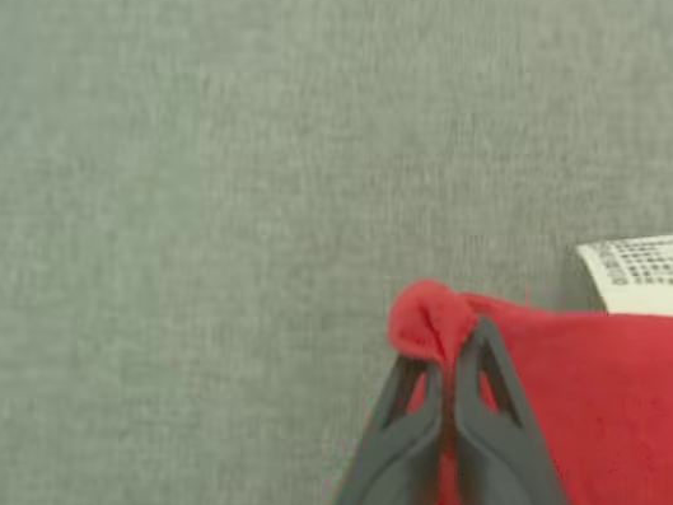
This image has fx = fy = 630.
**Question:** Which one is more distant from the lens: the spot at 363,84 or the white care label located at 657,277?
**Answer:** The spot at 363,84.

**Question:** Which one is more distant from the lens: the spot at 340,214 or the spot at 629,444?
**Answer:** The spot at 340,214.

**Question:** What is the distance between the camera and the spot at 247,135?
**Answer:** About 162 mm.

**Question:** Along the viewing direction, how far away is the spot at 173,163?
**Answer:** About 164 mm.

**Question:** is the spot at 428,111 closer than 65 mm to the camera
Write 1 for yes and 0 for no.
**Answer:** 0

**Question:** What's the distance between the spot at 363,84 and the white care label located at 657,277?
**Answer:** About 86 mm.

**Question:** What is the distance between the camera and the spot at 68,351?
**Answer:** About 152 mm.

